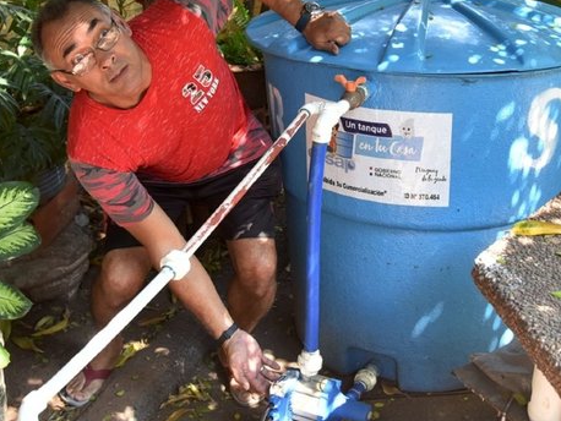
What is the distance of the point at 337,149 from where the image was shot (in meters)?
2.72

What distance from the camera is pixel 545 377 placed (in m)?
1.88

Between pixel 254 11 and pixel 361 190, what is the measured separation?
309 centimetres

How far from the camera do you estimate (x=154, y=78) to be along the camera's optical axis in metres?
2.65

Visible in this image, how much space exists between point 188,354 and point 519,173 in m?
1.49

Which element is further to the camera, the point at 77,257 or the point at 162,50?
the point at 77,257

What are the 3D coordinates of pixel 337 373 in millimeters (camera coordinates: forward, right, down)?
(3215, 221, 633)

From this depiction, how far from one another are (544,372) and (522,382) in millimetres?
470

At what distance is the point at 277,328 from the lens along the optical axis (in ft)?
11.6

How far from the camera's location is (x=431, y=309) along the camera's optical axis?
2917mm

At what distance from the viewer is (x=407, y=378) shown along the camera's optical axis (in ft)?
10.1

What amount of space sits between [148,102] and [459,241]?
112cm

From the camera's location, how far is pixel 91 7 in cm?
241

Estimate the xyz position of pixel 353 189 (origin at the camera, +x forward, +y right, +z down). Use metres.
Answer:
(2.75, 0.24, -0.07)

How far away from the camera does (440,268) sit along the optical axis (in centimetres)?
283

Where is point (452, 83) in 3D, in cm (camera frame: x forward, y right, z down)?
(250, 52, -38)

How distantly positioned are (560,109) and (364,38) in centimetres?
68

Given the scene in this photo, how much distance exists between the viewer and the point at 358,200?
276cm

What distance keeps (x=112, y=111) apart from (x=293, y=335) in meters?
1.38

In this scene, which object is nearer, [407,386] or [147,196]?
[147,196]
